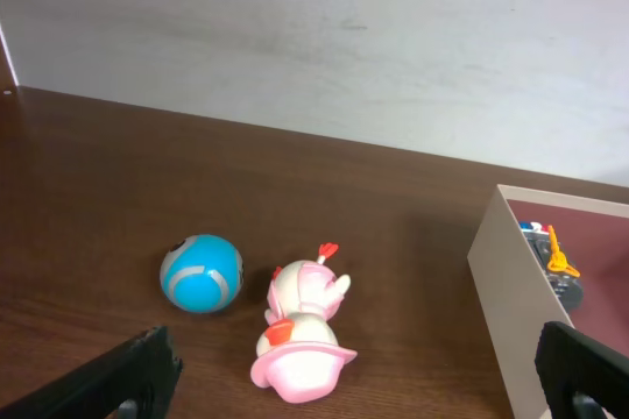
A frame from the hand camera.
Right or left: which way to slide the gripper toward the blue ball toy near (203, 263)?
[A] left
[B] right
[A] left

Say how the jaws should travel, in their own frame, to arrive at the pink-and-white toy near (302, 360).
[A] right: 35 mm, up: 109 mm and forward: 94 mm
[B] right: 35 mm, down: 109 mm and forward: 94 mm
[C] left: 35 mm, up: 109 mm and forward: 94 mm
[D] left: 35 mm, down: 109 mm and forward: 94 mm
[D] left: 35 mm, down: 109 mm and forward: 94 mm

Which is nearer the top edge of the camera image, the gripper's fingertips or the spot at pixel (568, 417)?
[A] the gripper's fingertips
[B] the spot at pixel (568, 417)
[A] the gripper's fingertips

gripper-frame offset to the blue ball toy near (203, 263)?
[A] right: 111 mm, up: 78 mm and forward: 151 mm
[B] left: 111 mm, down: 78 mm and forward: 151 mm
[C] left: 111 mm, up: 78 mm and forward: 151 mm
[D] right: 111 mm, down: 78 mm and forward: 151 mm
[B] left: 111 mm, down: 78 mm and forward: 151 mm

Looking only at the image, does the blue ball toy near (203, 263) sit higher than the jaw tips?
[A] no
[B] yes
[B] yes

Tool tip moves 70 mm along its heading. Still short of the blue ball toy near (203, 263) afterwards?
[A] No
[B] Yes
[B] Yes

